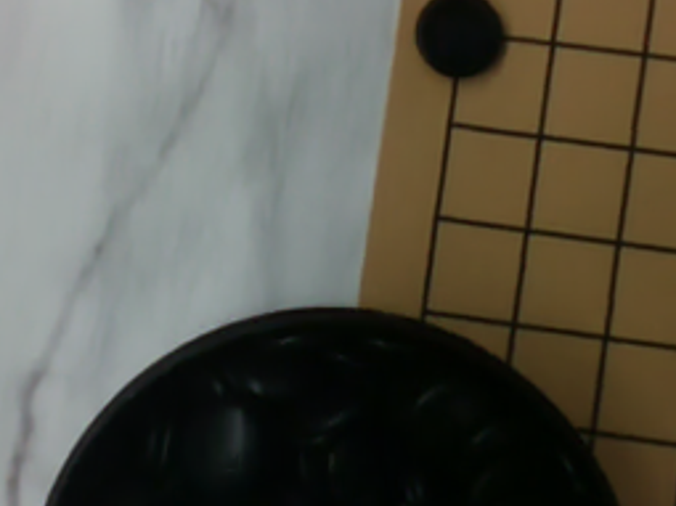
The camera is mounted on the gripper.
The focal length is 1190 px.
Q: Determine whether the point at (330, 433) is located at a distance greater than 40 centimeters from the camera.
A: No
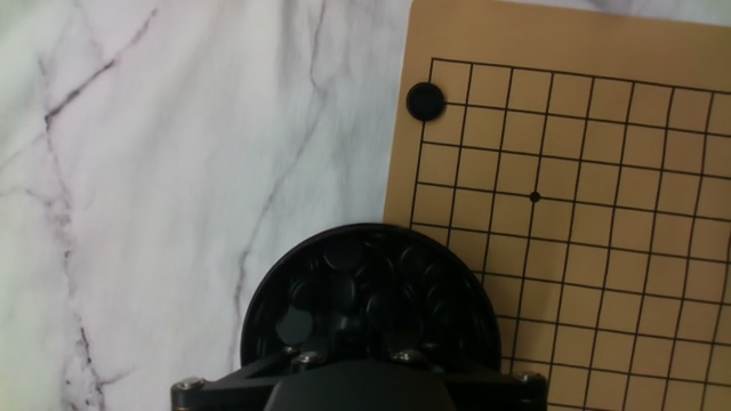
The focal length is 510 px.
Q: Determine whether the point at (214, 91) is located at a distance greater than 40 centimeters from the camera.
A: No
